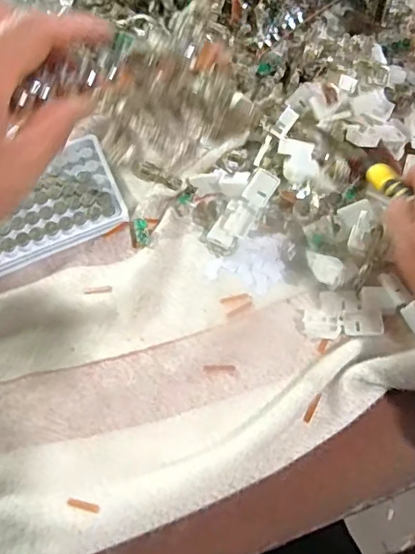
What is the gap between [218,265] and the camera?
1.421 feet

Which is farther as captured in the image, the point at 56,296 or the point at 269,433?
the point at 56,296

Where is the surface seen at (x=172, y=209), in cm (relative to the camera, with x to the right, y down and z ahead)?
(-2.9, -5.7, 45.6)

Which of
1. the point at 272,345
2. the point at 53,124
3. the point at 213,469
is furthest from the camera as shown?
the point at 272,345

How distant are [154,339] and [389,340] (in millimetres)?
169

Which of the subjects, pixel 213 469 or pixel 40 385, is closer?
pixel 213 469

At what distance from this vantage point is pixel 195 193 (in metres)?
0.454

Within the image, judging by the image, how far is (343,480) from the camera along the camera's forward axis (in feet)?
1.215

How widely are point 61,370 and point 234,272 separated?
0.144 metres

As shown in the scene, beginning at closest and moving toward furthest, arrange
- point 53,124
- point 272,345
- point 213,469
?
point 53,124 < point 213,469 < point 272,345

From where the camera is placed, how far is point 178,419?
1.268 feet

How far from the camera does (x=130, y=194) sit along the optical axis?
1.522 ft

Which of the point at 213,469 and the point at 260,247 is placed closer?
the point at 213,469

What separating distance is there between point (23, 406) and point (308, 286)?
219mm

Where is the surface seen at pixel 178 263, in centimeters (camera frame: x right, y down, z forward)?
(-2.2, -1.2, 43.7)

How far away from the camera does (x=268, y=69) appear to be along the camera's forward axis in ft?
1.464

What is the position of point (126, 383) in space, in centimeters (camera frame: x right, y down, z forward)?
(-5.6, 7.2, 40.2)

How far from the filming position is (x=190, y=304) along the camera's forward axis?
16.62 inches

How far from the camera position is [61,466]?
1.256 feet

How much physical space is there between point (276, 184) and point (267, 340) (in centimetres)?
11.8

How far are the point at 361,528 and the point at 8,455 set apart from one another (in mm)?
791

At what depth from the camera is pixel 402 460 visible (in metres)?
0.369

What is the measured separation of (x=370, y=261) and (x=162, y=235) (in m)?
0.163
